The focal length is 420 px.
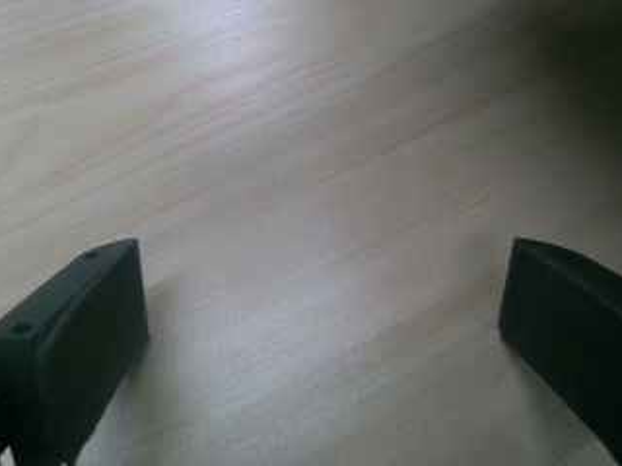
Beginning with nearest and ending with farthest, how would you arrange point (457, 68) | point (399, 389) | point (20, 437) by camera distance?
point (20, 437) → point (399, 389) → point (457, 68)

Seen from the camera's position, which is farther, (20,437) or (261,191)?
(261,191)

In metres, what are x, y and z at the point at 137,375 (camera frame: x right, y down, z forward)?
(-0.045, 0.037, 0.106)

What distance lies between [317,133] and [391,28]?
0.063m

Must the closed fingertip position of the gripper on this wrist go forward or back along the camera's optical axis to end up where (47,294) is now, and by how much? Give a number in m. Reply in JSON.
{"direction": "back", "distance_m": 0.047}

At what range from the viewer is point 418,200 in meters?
0.134

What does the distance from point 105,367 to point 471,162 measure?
122 mm

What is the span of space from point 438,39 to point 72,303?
0.162 m

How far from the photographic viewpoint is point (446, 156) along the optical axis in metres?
0.143

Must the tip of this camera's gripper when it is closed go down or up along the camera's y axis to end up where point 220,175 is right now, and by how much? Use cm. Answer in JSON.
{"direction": "up", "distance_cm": 2.6}

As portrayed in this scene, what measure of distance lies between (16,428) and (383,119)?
132 millimetres

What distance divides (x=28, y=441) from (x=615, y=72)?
21.0 centimetres

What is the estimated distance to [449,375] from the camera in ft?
0.364

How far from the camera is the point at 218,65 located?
0.156 m

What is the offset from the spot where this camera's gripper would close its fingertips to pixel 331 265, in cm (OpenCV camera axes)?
(0.4, 0.2, 0.8)

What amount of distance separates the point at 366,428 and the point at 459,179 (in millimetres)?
81

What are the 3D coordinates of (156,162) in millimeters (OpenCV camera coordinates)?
(-51, -23, 135)

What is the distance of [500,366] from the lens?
0.112 meters

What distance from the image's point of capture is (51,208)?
12.4 centimetres

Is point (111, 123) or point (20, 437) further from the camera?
point (111, 123)

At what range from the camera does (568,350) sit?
0.261 ft

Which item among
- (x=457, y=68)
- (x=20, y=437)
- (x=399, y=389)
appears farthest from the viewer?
(x=457, y=68)

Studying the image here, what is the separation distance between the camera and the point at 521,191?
138mm

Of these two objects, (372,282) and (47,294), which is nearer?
(47,294)

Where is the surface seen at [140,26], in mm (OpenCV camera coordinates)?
(-68, -83, 164)

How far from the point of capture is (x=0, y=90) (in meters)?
0.144

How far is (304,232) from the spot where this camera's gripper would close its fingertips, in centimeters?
1.5
